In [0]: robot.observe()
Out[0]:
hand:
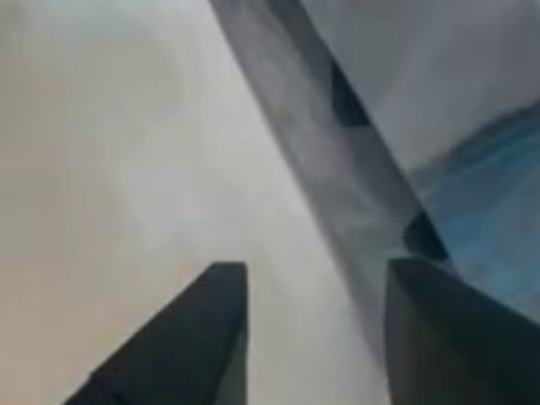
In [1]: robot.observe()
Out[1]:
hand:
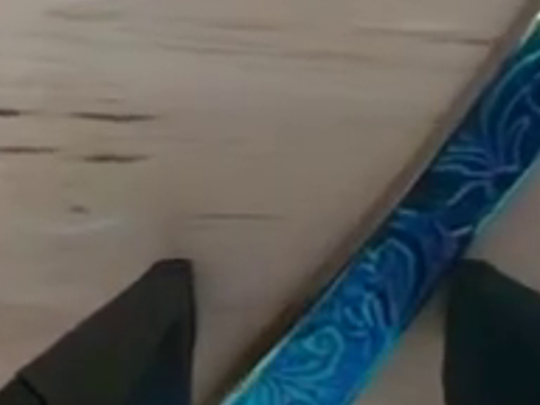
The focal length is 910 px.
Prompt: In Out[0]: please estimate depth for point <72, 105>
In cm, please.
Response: 23.3 cm

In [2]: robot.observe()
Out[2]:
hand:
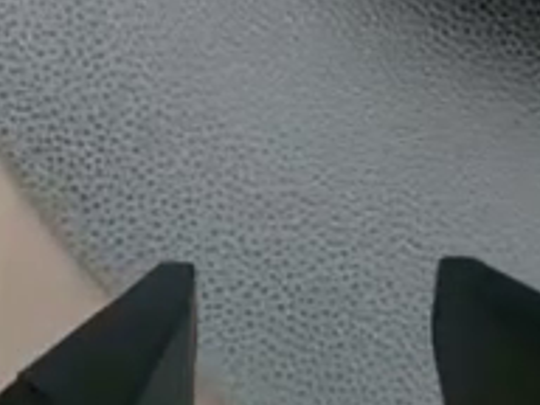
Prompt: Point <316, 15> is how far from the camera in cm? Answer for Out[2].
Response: 13.7 cm

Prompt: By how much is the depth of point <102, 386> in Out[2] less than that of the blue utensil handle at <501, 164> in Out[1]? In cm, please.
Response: 3.2 cm

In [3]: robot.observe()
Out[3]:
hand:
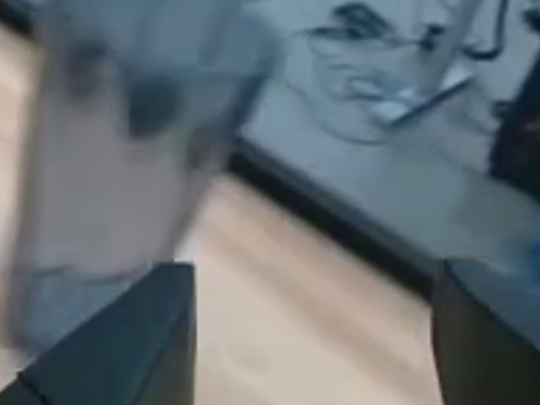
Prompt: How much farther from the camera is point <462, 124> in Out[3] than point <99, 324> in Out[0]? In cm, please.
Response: 268.3 cm

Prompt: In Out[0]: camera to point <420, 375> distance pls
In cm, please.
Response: 9.2 cm

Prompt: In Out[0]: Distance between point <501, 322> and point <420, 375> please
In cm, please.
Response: 1.0 cm

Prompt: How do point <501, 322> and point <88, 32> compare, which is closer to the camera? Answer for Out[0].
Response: Point <501, 322>

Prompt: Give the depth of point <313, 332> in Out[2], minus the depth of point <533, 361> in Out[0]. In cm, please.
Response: 6.3 cm

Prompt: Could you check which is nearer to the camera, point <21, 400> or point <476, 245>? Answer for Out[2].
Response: Point <21, 400>

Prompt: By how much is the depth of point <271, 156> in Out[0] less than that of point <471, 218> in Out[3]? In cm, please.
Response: 219.7 cm

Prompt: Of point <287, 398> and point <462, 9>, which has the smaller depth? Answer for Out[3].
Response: Point <287, 398>

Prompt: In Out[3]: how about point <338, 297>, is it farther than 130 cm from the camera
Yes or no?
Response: No

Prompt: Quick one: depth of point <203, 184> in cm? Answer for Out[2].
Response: 13.6 cm

